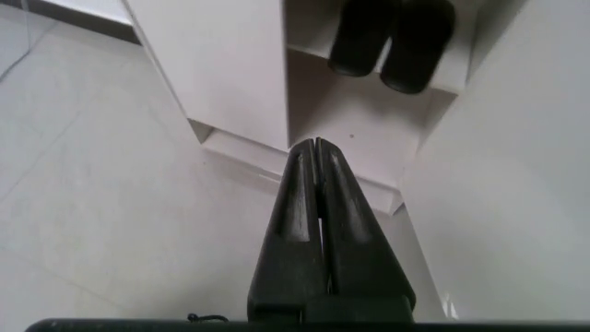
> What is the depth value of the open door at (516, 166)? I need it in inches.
13.7
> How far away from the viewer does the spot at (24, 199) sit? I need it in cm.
86.8
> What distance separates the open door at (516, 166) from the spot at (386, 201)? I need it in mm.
484
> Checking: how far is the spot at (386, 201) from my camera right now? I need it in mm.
823
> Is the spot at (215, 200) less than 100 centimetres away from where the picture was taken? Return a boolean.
True
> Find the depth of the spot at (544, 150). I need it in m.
0.312
